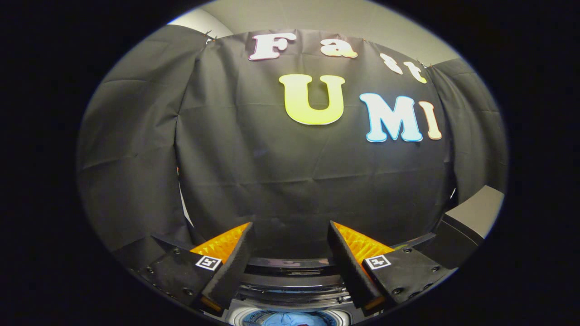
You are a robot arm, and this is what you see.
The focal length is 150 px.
Operator: So which is further, the spot at 169,158 or the spot at 399,151?
Robot: The spot at 399,151
Operator: Depth to the spot at 194,240, please.
Robot: 54.1 centimetres
Operator: Could you estimate how far the spot at 269,107 is from the camera?
Robot: 62.0 centimetres
Operator: Report the depth value at the spot at 335,159.
Robot: 66.4 centimetres
Operator: Range to the spot at 334,198?
Robot: 67.7 centimetres
